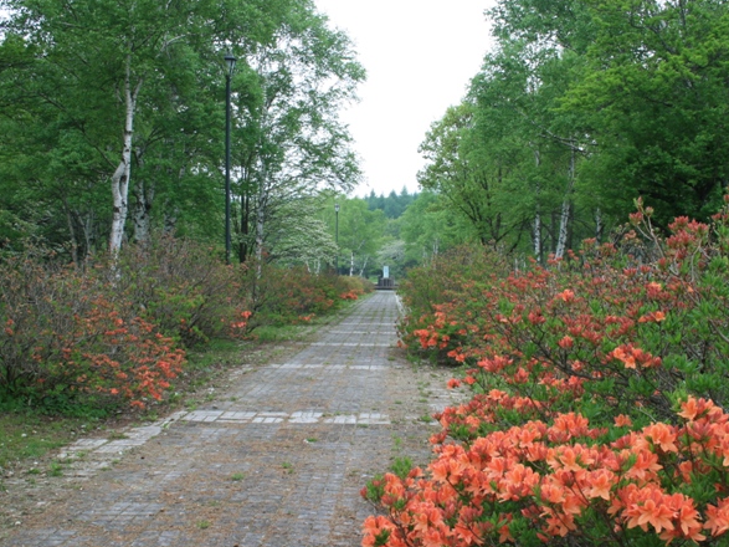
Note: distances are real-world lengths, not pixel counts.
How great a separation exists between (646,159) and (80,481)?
15375mm

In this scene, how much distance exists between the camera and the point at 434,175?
3280cm

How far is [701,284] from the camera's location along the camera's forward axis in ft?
9.66

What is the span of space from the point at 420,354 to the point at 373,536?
10743 mm

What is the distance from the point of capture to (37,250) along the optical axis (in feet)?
26.0

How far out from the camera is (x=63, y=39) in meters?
13.2

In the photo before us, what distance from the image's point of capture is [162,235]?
12.1 metres

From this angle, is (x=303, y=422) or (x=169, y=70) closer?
(x=303, y=422)

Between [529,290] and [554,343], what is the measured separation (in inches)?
66.4

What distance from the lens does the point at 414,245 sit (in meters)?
61.9

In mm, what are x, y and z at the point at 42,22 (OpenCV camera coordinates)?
(-6394, -4976, 13809)

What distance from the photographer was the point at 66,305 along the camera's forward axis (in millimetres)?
6964

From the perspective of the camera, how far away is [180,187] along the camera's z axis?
1859 centimetres

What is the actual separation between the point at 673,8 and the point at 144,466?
17731 millimetres

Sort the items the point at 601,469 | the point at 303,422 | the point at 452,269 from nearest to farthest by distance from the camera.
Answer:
the point at 601,469
the point at 303,422
the point at 452,269

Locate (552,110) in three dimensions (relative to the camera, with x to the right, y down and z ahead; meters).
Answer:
(5.18, -4.50, 18.47)

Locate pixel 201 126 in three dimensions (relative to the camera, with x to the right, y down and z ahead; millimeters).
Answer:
(-4272, -3867, 18018)

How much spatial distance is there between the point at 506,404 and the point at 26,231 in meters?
17.8

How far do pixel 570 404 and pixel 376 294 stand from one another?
56.8 m

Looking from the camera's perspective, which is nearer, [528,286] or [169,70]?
[528,286]

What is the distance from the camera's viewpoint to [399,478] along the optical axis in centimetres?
287

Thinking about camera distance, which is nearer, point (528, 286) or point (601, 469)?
point (601, 469)

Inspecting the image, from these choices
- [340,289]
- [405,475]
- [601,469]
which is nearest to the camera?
[601,469]
